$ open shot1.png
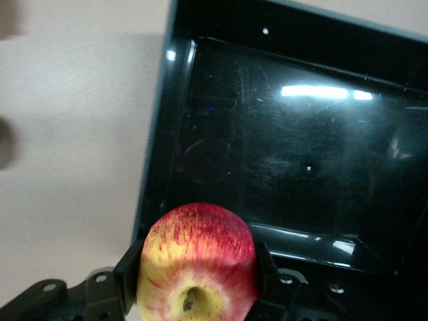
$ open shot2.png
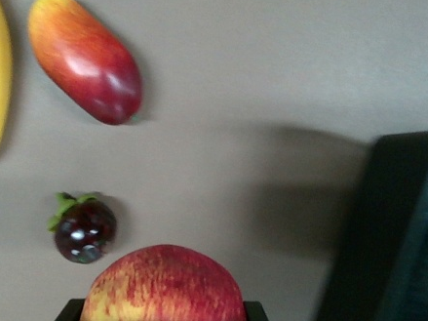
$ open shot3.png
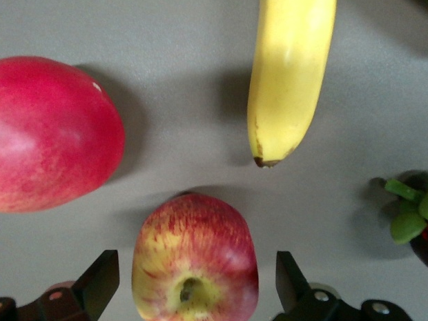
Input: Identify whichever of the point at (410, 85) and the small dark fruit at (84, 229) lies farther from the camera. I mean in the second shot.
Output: point at (410, 85)
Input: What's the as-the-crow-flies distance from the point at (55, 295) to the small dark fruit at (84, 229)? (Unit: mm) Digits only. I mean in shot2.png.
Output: 118
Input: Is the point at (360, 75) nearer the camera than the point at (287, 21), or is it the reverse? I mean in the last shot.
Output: point at (287, 21)
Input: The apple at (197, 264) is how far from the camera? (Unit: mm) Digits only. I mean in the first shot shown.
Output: 120
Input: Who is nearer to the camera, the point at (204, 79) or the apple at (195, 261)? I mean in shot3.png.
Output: apple at (195, 261)
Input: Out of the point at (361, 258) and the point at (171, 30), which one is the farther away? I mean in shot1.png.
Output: point at (361, 258)
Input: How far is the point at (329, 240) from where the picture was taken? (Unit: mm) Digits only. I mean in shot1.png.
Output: 310
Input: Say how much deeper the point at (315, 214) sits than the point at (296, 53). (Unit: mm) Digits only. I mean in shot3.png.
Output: 59
